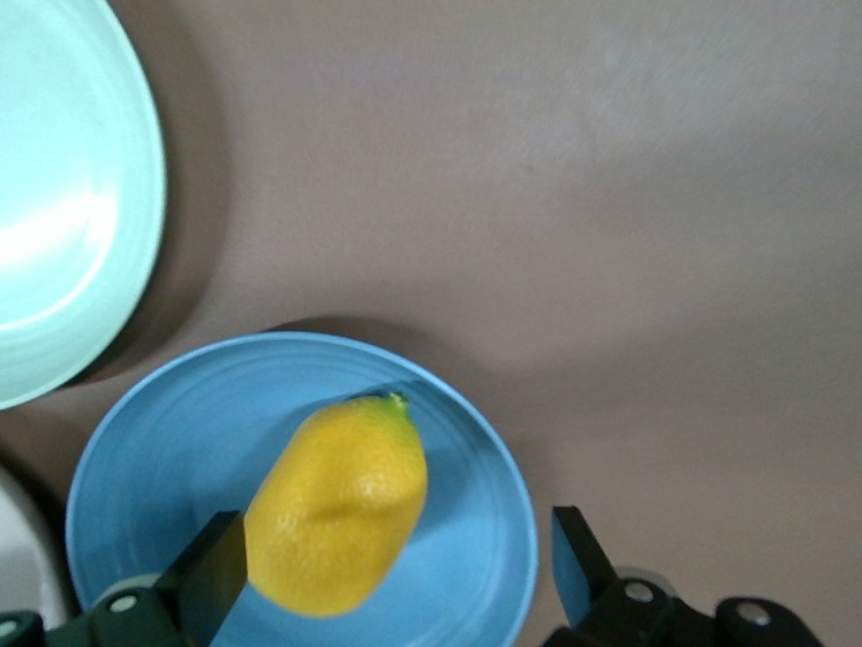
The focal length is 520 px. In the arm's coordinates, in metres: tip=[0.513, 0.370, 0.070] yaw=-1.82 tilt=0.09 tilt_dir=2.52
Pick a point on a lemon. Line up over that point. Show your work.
Lemon: at (338, 506)
Spot straight below the gripper: (405, 480)
Gap right in the picture ≈ -0.022 m
Gap up in the picture ≈ -0.004 m
Picture right, in the arm's axes = (cos(yaw), sin(yaw)) = (cos(-1.82), sin(-1.82)) = (-0.247, -0.969)
Picture up, in the arm's axes = (-sin(yaw), cos(yaw)) = (0.969, -0.247)
Move = gap right × picture right + gap up × picture up = -0.022 × (-0.247, -0.969) + (-0.004) × (0.969, -0.247) = (0.002, 0.022) m
Goal = tip + move = (0.513, 0.370) + (0.002, 0.022) = (0.515, 0.392) m
Distance to move = √(0.002² + 0.022²) = 0.022 m
Lined up already (within 0.02 m)? 0.022 ≥ 0.02, so no
